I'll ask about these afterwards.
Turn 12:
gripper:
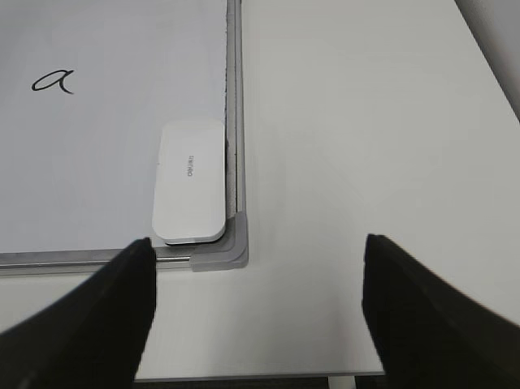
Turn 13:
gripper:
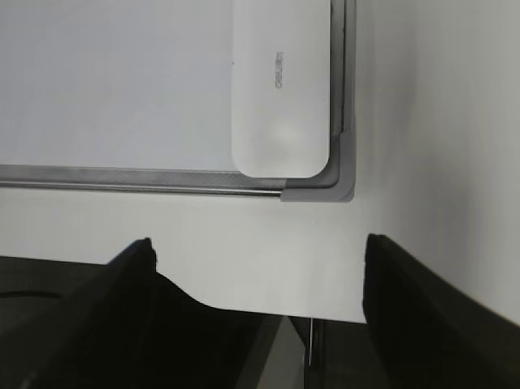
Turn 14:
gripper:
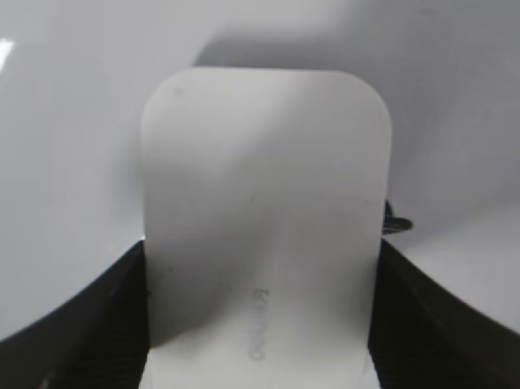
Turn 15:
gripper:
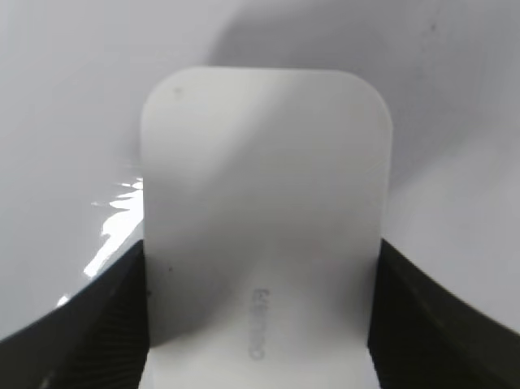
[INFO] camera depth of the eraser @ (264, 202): 10 cm
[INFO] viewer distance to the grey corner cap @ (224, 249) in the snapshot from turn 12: 35 cm
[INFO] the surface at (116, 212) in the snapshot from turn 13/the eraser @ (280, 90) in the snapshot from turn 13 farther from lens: the surface at (116, 212) in the snapshot from turn 13
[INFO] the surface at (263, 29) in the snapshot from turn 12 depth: 53 cm
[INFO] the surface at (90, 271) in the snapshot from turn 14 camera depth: 18 cm
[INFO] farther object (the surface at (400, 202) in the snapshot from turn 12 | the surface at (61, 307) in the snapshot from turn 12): the surface at (400, 202) in the snapshot from turn 12
